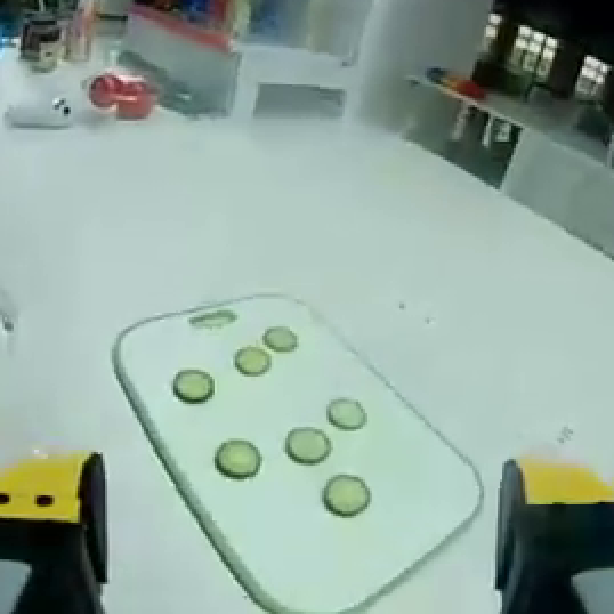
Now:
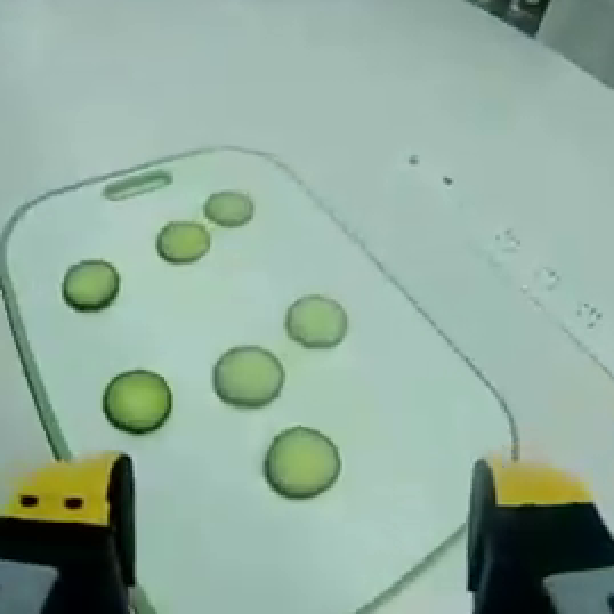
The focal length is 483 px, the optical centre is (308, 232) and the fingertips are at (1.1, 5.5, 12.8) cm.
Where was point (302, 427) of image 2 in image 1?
[344, 475]
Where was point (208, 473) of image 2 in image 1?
[287, 500]
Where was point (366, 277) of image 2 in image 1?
[376, 387]
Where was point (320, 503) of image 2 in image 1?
[359, 518]
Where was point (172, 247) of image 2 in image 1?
[245, 364]
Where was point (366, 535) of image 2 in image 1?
[391, 537]
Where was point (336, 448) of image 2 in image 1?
[367, 487]
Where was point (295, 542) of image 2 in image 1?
[345, 541]
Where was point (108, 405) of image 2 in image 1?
[219, 461]
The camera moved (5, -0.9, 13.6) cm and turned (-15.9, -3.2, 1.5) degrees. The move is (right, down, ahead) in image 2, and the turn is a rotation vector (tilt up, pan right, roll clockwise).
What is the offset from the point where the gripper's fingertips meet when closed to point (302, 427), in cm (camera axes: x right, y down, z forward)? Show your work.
Same point in image 1: (344, 475)
Lens distortion: too large to triangulate
Depth by eye ≈ 20.4 cm
Right of the camera ≈ -0.3 cm
Down from the camera ≈ 8.8 cm
From the fingertips = (right, down, depth) − fingertips = (-0.3, 8.8, 20.4) − (1.1, 5.5, 12.8) = (-1.4, 3.3, 7.6) cm
Between the fingers? no
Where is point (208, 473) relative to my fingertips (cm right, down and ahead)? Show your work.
Same point in image 1: (287, 500)
Lens distortion: too large to triangulate
Depth by eye ≈ 18.3 cm
Right of the camera ≈ -4.2 cm
Down from the camera ≈ 10.2 cm
From the fingertips = (right, down, depth) − fingertips = (-4.2, 10.2, 18.3) − (1.1, 5.5, 12.8) = (-5.3, 4.7, 5.5) cm
Between the fingers? no
